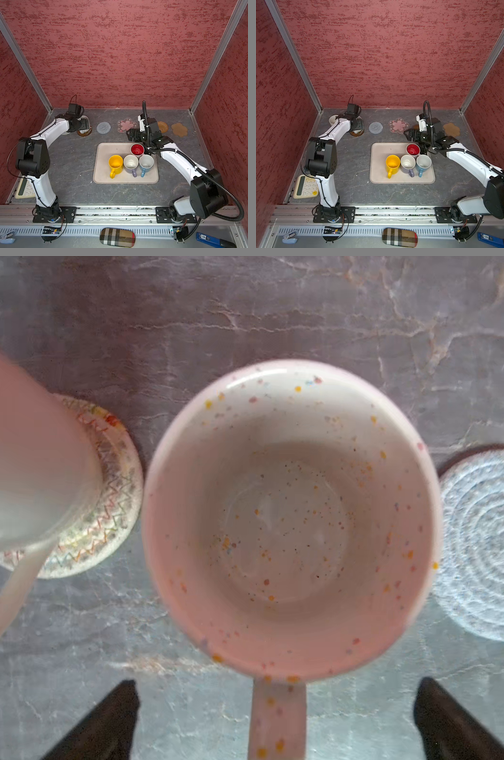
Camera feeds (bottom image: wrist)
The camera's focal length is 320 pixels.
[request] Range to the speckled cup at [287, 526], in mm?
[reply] 187 mm
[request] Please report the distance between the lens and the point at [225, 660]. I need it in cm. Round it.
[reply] 9 cm
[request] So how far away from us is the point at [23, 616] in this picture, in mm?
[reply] 204 mm
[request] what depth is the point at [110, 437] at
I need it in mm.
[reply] 206 mm
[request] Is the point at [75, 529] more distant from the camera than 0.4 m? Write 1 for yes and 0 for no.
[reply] 0
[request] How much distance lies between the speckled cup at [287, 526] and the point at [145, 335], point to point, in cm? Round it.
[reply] 15 cm
